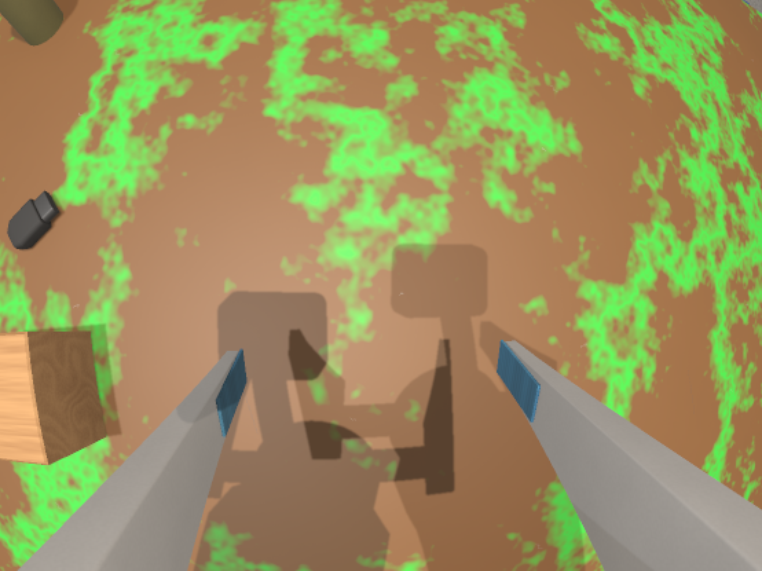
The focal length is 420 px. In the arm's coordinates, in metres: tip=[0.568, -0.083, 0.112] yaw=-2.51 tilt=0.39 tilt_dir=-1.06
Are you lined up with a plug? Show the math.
Plug: at (32, 222)
Spot straight below the gripper: (357, 350)
Error right in the picture ≈ -0.188 m
Error up in the picture ≈ 0.068 m
Picture right, in the arm's axes = (cos(yaw), sin(yaw)) = (cos(-2.51), sin(-2.51)) = (-0.807, -0.590)
Picture up, in the arm's axes = (-sin(yaw), cos(yaw)) = (0.590, -0.807)
Move = error right × picture right + error up × picture up = -0.188 × (-0.807, -0.590) + 0.068 × (0.590, -0.807) = (0.192, 0.056) m
Target = tip + move = (0.568, -0.083) + (0.192, 0.056) = (0.760, -0.027) m
Length of the move = √(0.192² + 0.056²) = 0.200 m
Lined up (within 0.02 m)? 0.200 ≥ 0.02, so no
